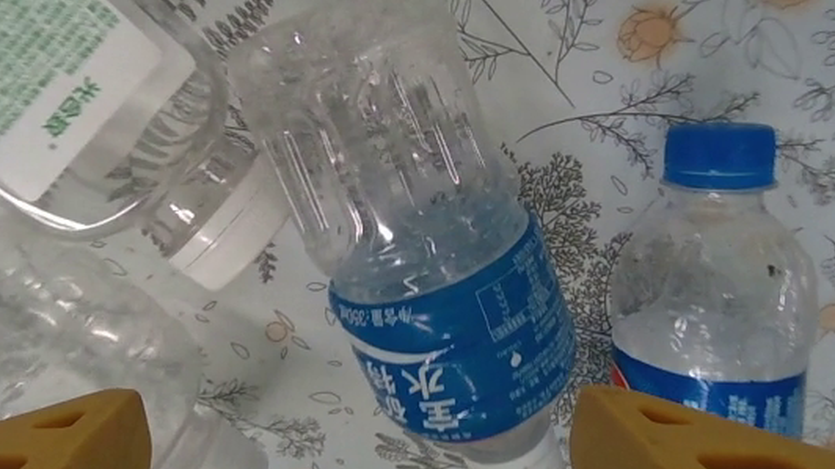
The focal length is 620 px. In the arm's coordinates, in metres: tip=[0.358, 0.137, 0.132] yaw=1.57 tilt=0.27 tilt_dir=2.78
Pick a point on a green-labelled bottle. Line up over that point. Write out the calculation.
Green-labelled bottle: pixel (11, 24)
Spot straight below the gripper: (332, 265)
Offset right in the picture ≈ -0.076 m
Offset up in the picture ≈ 0.062 m
Picture right, in the arm's axes = (cos(yaw), sin(yaw)) = (cos(1.57), sin(1.57)) = (0.001, 1.000)
Picture up, in the arm's axes = (-sin(yaw), cos(yaw)) = (-1.000, 0.001)
Move = offset right · picture right + offset up · picture up = -0.076 · (0.001, 1.000) + 0.062 · (-1.000, 0.001) = (-0.062, -0.076) m
Target = tip + move = (0.358, 0.137) + (-0.062, -0.076) = (0.296, 0.061) m
Distance to move = √((-0.062)² + (-0.076)²) = 0.098 m
Lined up already (within 0.02 m)? 0.098 ≥ 0.02, so no
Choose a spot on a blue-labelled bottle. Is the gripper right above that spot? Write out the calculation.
Blue-labelled bottle: pixel (433, 290)
Spot straight below the gripper: (332, 265)
Offset right in the picture ≈ 0.024 m
Offset up in the picture ≈ -0.003 m
Picture right, in the arm's axes = (cos(yaw), sin(yaw)) = (cos(1.57), sin(1.57)) = (0.001, 1.000)
Picture up, in the arm's axes = (-sin(yaw), cos(yaw)) = (-1.000, 0.001)
Move = offset right · picture right + offset up · picture up = 0.024 · (0.001, 1.000) + (-0.003) · (-1.000, 0.001) = (0.003, 0.024) m
Target = tip + move = (0.358, 0.137) + (0.003, 0.024) = (0.361, 0.161) m
Distance to move = √(0.003² + 0.024²) = 0.024 m
Lined up (within 0.02 m)? 0.024 ≥ 0.02, so no
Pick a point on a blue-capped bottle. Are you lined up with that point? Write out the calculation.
Blue-capped bottle: pixel (716, 306)
Spot straight below the gripper: (332, 265)
Offset right in the picture ≈ 0.112 m
Offset up in the picture ≈ -0.018 m
Picture right, in the arm's axes = (cos(yaw), sin(yaw)) = (cos(1.57), sin(1.57)) = (0.001, 1.000)
Picture up, in the arm's axes = (-sin(yaw), cos(yaw)) = (-1.000, 0.001)
Move = offset right · picture right + offset up · picture up = 0.112 · (0.001, 1.000) + (-0.018) · (-1.000, 0.001) = (0.018, 0.112) m
Target = tip + move = (0.358, 0.137) + (0.018, 0.112) = (0.376, 0.249) m
Distance to move = √(0.018² + 0.112²) = 0.113 m
Lined up (within 0.02 m)? 0.113 ≥ 0.02, so no
